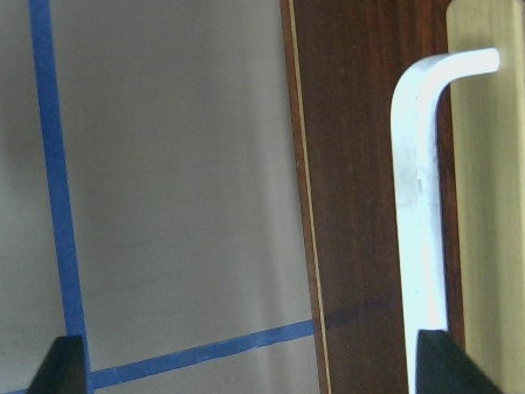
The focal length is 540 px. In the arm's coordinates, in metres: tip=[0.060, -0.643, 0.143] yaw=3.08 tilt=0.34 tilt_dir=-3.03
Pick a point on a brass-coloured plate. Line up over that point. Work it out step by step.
Brass-coloured plate: pixel (485, 14)
Spot straight below the gripper: (141, 241)
Error right in the image ≈ 0.077 m
Error up in the image ≈ 0.098 m
Image right, in the arm's axes = (cos(yaw), sin(yaw)) = (cos(3.08), sin(3.08)) = (-0.998, 0.062)
Image up, in the arm's axes = (-sin(yaw), cos(yaw)) = (-0.062, -0.998)
Move = error right × image right + error up × image up = 0.077 × (-0.998, 0.062) + 0.098 × (-0.062, -0.998) = (-0.083, -0.093) m
Target = tip + move = (0.060, -0.643) + (-0.083, -0.093) = (-0.023, -0.736) m
Length of the move = √((-0.083)² + (-0.093)²) = 0.125 m
Lined up before moving (within 0.02 m)? 0.125 ≥ 0.02, so no
